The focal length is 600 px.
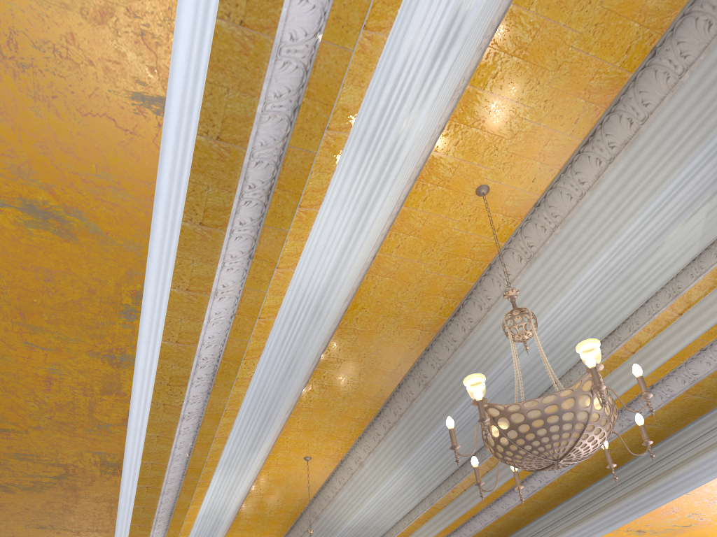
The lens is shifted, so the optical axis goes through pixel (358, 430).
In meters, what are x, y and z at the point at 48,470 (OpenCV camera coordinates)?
(-1.77, 0.24, 3.43)

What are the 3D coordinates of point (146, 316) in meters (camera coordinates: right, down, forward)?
(-0.85, -0.46, 2.42)

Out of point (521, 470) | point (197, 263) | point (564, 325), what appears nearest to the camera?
point (197, 263)

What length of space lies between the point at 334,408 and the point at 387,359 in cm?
96

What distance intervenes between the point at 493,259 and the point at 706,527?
310cm

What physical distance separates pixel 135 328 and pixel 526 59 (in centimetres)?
262

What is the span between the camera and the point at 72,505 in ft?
12.6

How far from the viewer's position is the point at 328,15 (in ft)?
6.87

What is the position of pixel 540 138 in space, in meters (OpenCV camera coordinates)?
(1.14, -1.82, 3.75)

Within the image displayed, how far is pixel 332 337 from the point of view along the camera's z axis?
5277mm

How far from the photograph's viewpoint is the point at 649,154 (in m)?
3.54

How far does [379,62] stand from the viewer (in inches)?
97.0

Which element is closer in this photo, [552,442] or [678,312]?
[552,442]

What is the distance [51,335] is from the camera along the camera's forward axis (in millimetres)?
2438

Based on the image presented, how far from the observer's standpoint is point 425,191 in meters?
4.03

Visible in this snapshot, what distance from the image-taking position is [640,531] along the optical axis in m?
5.29

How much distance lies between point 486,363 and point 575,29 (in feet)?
8.03

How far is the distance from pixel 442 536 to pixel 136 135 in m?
5.86

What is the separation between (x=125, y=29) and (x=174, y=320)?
1.85 metres

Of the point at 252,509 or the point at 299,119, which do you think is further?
the point at 252,509

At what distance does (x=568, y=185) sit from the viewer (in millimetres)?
3960

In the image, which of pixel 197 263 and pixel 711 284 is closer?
pixel 197 263

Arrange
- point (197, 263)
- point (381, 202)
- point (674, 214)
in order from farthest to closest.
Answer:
point (674, 214)
point (381, 202)
point (197, 263)
